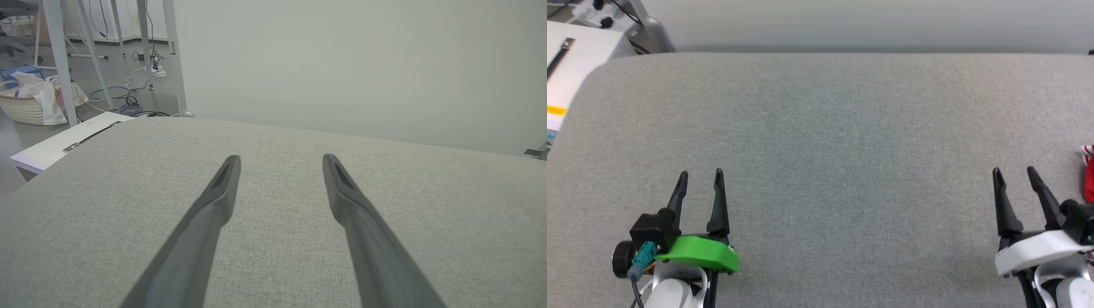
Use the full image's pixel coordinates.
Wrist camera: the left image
Input: So how far is the surface at (266,237) from the surface at (404,46) (m)?
Output: About 0.568 meters.
Input: Of the surface at (346,91) and the surface at (78,165), which has the smaller depth?
Output: The surface at (78,165).
Input: Depth estimate for the surface at (457,244), please. Use m.
Output: About 0.223 meters.
Input: Which is nearest the camera out of the surface at (404,46) and the surface at (142,257)?
Output: The surface at (142,257).
Input: From the surface at (457,244), how far is the surface at (78,165) (m)?
Output: About 0.502 meters.
Input: Given the surface at (316,167) and the surface at (266,237), return the one closer to the camera.
Output: The surface at (266,237).
